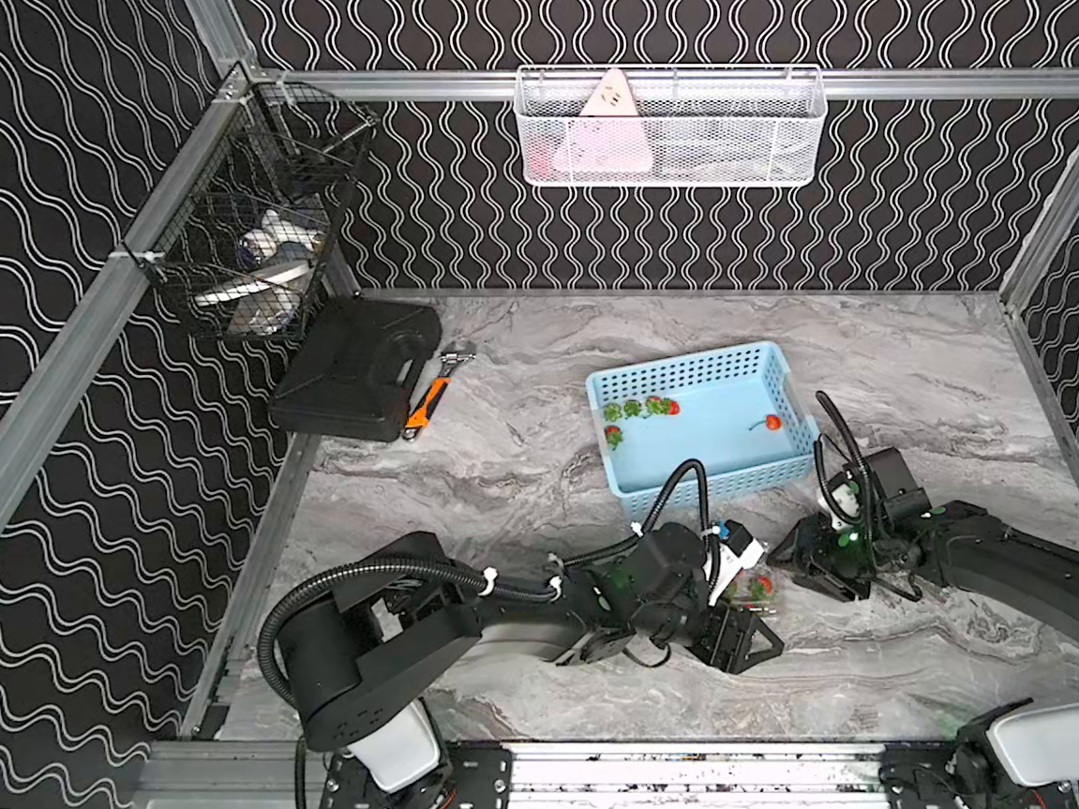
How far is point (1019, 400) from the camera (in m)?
1.085
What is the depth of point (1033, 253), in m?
1.166
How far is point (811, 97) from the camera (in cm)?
94.0
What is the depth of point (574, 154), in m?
0.902
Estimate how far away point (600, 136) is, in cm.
87.5
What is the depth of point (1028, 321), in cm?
124.6
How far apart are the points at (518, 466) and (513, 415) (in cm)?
9.5
